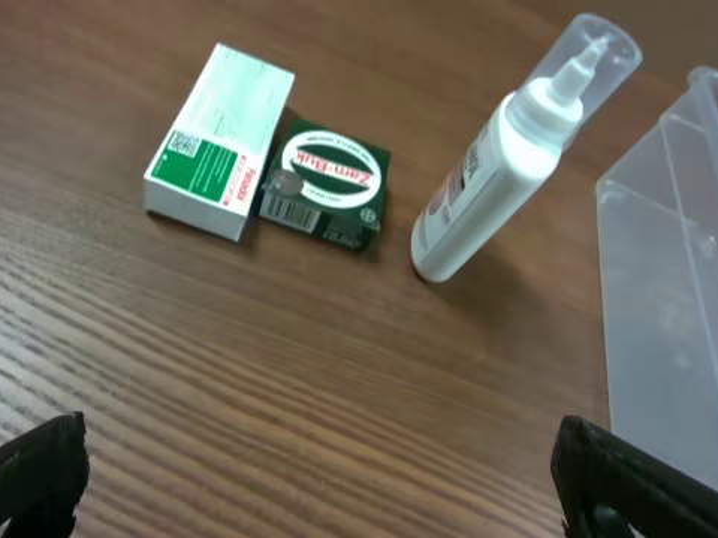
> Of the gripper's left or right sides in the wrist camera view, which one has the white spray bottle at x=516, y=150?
right
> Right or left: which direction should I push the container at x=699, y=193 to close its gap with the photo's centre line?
left
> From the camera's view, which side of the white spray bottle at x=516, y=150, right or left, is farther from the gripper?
right
